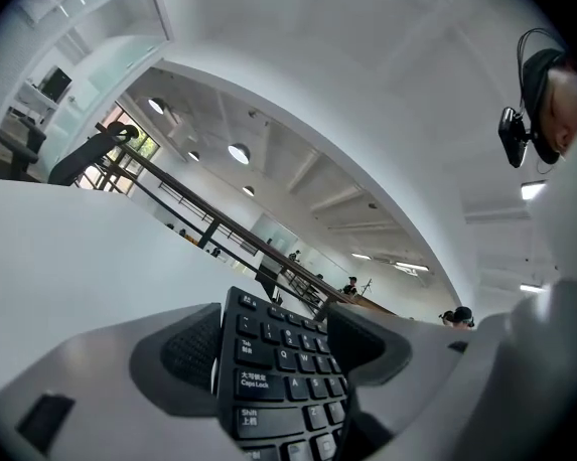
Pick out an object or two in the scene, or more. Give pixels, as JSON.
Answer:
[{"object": "letter keys", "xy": [297, 388]}]

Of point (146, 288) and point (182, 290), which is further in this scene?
point (182, 290)

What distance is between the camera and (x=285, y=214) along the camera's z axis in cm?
664.6

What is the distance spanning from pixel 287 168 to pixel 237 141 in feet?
6.33

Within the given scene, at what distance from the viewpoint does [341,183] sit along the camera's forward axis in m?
4.08

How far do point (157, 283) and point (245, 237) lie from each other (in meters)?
0.77

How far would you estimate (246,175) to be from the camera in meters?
6.09

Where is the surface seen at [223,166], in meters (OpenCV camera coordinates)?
(-2.682, -2.690, 5.736)

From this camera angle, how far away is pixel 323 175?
13.787ft

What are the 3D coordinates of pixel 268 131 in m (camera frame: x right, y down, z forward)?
(-0.473, -2.532, 3.473)

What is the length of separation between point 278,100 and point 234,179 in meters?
5.26

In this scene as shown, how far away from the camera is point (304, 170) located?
4.38m

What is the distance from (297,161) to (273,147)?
813 mm

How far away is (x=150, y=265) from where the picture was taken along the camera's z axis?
28.7 cm

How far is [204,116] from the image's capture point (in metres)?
3.63

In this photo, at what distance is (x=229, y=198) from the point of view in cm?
606.5
